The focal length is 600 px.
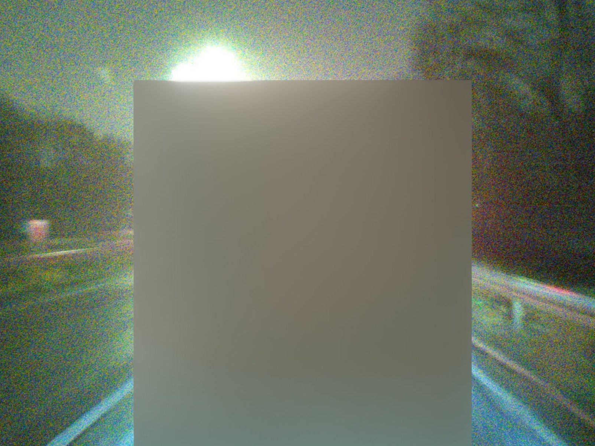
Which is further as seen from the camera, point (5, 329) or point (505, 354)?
point (5, 329)

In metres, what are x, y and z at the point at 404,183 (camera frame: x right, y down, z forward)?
(3.80, -1.34, 21.30)

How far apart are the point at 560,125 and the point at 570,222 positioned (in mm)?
8825

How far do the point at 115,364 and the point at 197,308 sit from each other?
4253 mm

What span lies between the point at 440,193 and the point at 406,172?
1.39 m

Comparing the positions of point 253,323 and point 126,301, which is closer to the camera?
point 253,323

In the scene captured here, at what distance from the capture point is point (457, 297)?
11.7 metres

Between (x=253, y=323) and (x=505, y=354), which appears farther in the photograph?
(x=253, y=323)

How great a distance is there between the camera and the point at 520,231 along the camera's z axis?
1841 centimetres

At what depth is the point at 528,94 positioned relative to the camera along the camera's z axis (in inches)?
846

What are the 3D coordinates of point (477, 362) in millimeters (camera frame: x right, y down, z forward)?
(1995, 1476, 6640)

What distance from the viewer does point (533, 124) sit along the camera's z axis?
2037 cm

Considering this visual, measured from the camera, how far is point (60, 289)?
45.3 feet

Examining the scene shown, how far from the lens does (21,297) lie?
39.8 ft

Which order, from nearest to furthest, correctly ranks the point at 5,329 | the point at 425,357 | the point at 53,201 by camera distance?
1. the point at 425,357
2. the point at 5,329
3. the point at 53,201

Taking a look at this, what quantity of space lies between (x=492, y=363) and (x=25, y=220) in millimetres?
36730

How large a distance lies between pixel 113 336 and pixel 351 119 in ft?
48.8

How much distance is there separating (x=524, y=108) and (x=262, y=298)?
45.8ft

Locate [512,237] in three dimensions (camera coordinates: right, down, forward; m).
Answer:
(6.58, 0.43, 18.32)

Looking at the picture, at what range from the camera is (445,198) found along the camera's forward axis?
837 inches

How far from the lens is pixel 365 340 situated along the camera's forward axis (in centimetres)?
784

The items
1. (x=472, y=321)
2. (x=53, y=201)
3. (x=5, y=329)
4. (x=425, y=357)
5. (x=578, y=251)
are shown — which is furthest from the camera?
(x=53, y=201)

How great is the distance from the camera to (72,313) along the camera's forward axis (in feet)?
33.0
